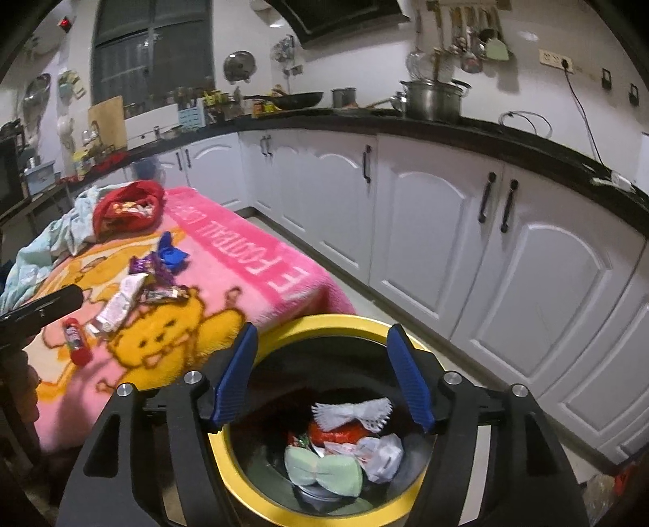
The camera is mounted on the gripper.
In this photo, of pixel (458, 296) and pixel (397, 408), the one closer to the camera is pixel (397, 408).
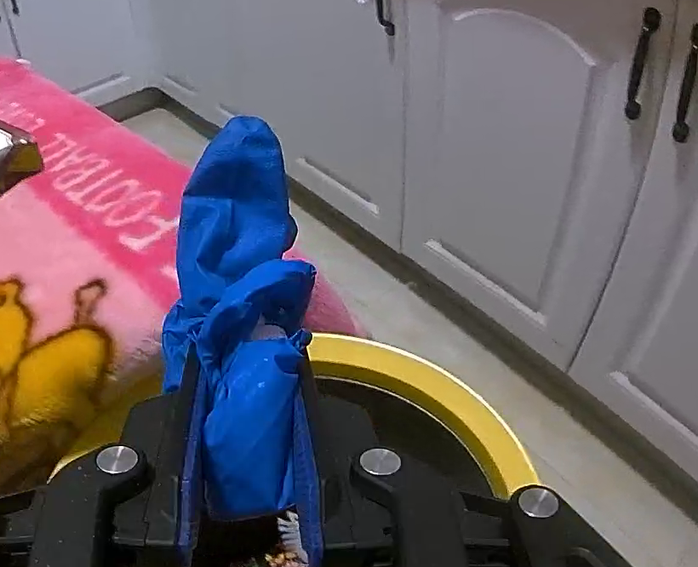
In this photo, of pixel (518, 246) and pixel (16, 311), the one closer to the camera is pixel (16, 311).
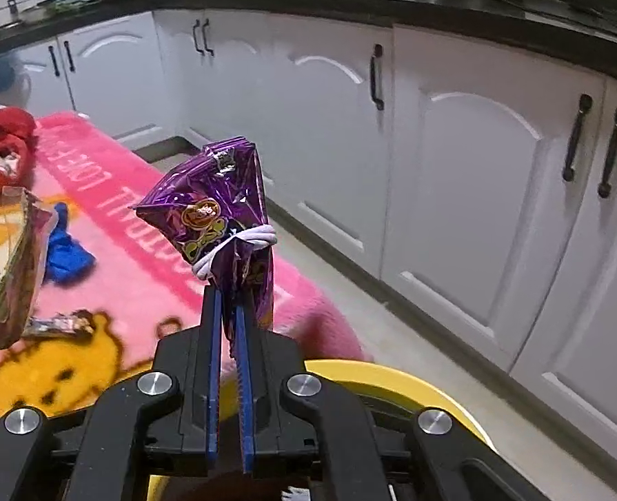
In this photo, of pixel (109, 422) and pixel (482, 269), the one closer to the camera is pixel (109, 422).
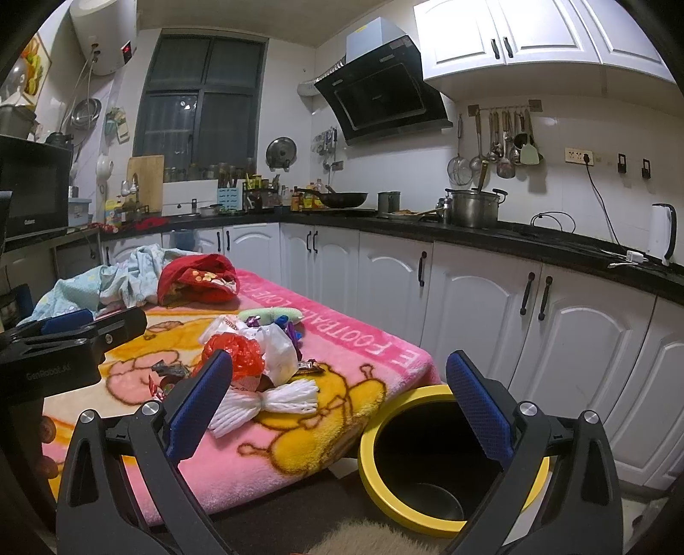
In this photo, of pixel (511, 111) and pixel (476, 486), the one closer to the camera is pixel (476, 486).
